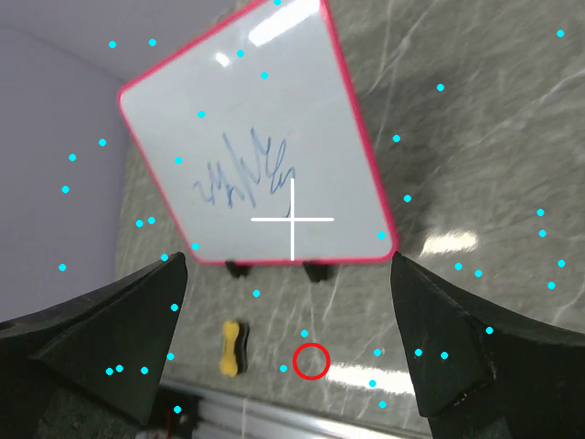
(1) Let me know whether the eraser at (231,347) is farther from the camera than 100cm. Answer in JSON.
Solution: {"value": false}
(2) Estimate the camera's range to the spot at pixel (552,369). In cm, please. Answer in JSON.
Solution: {"value_cm": 5.2}
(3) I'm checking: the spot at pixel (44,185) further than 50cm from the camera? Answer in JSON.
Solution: {"value": true}
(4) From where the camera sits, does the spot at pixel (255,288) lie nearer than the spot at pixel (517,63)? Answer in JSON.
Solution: {"value": false}
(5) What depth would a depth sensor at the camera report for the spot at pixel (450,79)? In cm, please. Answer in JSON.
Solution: {"value_cm": 38.7}
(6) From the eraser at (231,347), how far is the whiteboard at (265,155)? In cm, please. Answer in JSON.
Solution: {"value_cm": 28.2}
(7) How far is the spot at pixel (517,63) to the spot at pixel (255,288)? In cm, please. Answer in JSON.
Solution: {"value_cm": 41.6}
